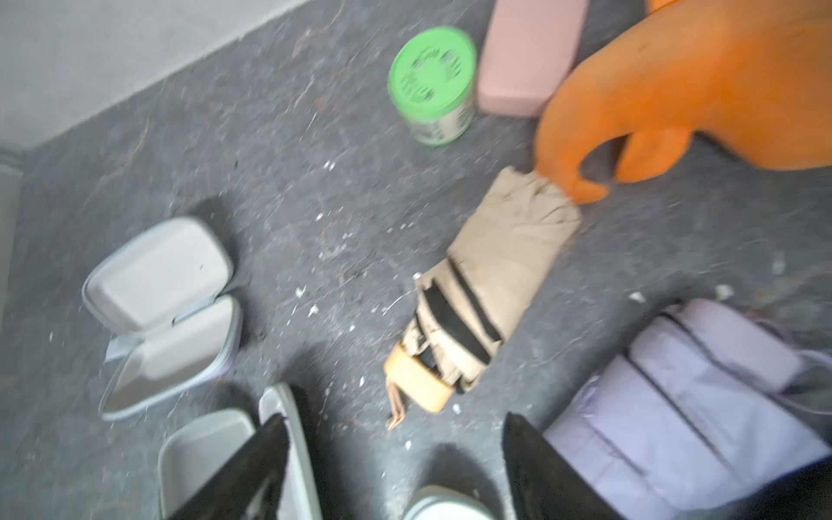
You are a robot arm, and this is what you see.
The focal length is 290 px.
To get to the green-lidded jar in this view, which way must the orange plush toy slide, left or right?
Left

Is the green-lidded jar narrow enough for a parallel gripper with a 10 cm stroke? (Y/N)
Y

The orange plush toy: which way does the pink case at (527, 53) have to move to get there, right or left?
Right

